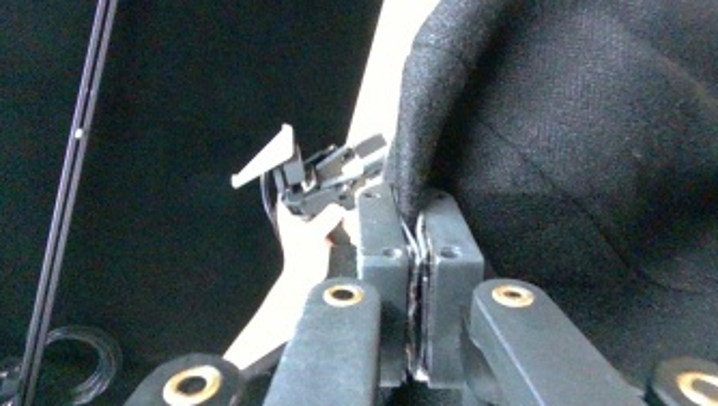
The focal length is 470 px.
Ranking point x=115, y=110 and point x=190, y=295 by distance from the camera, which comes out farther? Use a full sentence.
Comparing point x=190, y=295 and point x=115, y=110, the more distant object is point x=190, y=295.
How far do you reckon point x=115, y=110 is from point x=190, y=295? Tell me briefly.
Straight-line distance, point x=115, y=110 to point x=190, y=295: 564 mm.
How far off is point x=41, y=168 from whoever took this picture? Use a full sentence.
The depth of point x=41, y=168 is 1124 mm.
